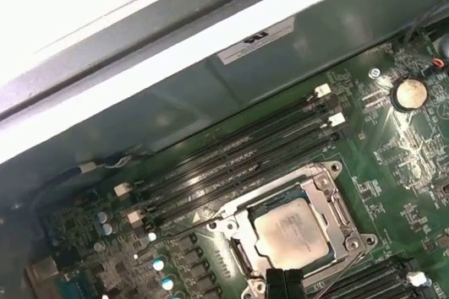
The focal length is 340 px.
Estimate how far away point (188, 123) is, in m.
0.204
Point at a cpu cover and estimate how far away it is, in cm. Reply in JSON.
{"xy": [336, 206], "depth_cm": 22.4}
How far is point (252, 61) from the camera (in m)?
0.144
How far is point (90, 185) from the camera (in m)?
0.238
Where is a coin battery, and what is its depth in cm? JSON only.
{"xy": [411, 92], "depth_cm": 22.2}
